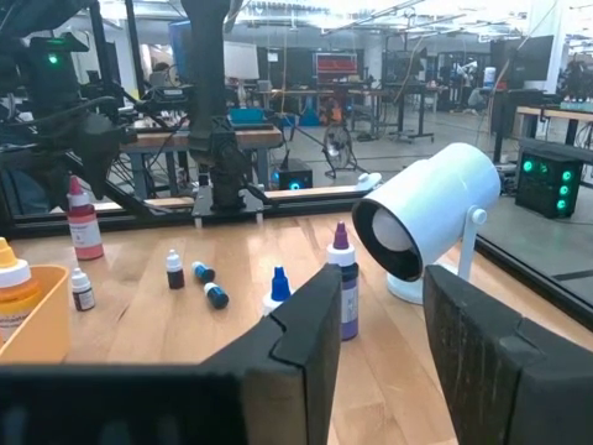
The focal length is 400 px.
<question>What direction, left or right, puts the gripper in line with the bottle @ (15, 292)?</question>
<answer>Left</answer>
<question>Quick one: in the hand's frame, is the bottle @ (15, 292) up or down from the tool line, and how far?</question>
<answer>Down: 10.7 centimetres</answer>
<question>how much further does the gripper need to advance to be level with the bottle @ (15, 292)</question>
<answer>18.0 centimetres</answer>
